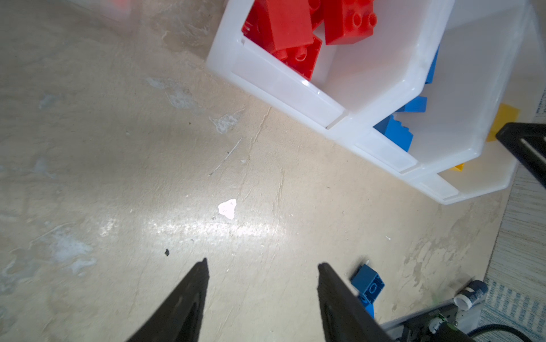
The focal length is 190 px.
What's the camera's distance to the spot at pixel x=229, y=159?

Depth: 16.6 cm.

So how far away from us is the spot at pixel x=456, y=175 in this picture?

Its depth is about 27.0 cm.

Tell me how far into the scene the spot at pixel x=163, y=21 sits, measured from the camera.

It's about 13.1 cm away.

The spot at pixel x=68, y=305 is how far from the camera?

I'd estimate 13.4 cm.

In this picture, how far from the camera is the spot at pixel x=248, y=98?

16.4 cm from the camera.

please estimate depth for the spot at pixel x=95, y=143

I'd estimate 12.6 cm.

Tell me how far into the scene the spot at pixel x=91, y=272 sits, measured from the camera.

The depth is 13.7 cm.

Distance between the spot at pixel x=95, y=143 and the spot at pixel x=91, y=272 please

8.7 cm or so.

